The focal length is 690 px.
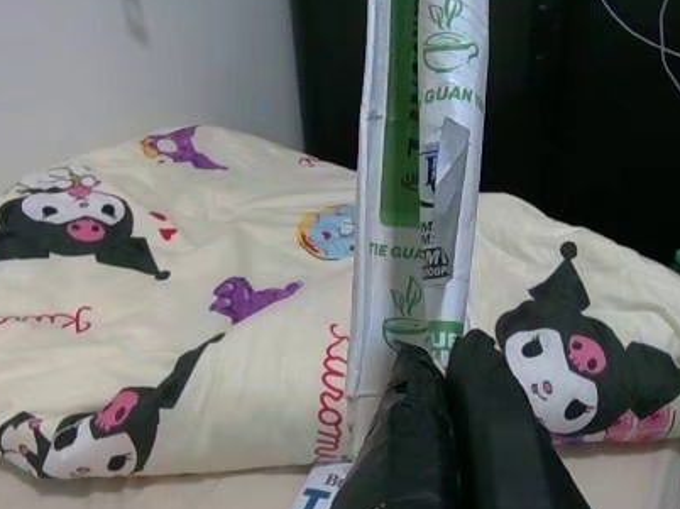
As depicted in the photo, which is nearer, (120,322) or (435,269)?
(435,269)

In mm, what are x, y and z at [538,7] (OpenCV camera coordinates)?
(310, -383, 1085)

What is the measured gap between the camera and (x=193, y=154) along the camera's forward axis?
104.2 cm

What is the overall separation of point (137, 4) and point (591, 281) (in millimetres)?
768

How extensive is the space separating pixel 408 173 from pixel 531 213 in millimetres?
669

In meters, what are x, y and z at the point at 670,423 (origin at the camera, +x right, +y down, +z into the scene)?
(0.308, 0.157, 0.618)

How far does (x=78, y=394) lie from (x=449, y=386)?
0.60 m

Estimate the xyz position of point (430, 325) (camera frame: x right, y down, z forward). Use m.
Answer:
(0.015, 0.012, 0.112)

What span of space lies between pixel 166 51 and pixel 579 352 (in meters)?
0.81

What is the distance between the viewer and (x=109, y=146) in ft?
3.45

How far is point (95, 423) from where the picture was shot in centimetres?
58.7

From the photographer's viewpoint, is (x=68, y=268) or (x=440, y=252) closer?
(x=440, y=252)

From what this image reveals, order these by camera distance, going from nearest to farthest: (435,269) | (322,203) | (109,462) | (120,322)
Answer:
1. (435,269)
2. (109,462)
3. (120,322)
4. (322,203)

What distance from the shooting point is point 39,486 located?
62.3 cm

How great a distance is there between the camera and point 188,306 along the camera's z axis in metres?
0.77

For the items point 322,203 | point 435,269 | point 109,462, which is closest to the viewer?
point 435,269

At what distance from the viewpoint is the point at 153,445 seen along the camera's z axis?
58.8 centimetres

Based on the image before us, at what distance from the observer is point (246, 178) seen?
1017mm

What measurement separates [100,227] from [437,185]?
817 mm

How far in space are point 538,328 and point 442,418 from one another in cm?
57.8

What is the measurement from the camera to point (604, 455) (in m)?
0.64

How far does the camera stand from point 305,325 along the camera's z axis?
0.64 metres

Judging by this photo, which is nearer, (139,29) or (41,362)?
(41,362)
